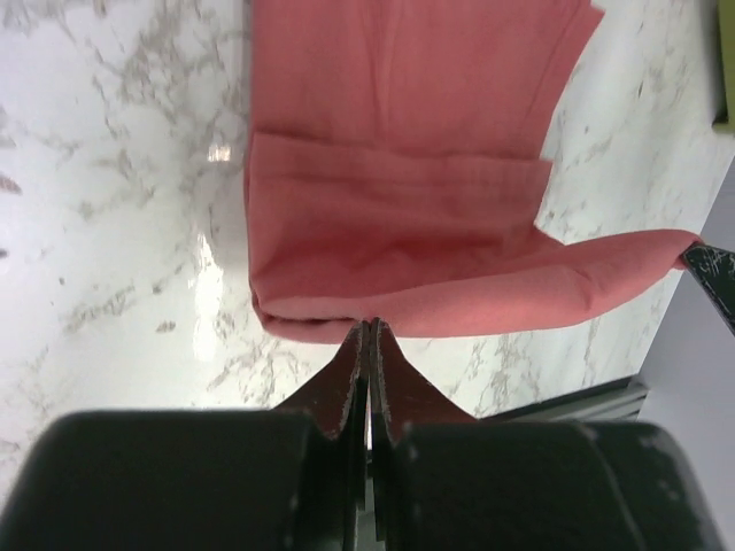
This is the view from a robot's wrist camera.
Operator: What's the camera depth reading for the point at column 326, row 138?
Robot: 26.8 centimetres
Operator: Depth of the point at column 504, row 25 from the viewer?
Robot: 31.0 centimetres
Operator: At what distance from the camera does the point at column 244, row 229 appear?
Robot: 26.7 centimetres
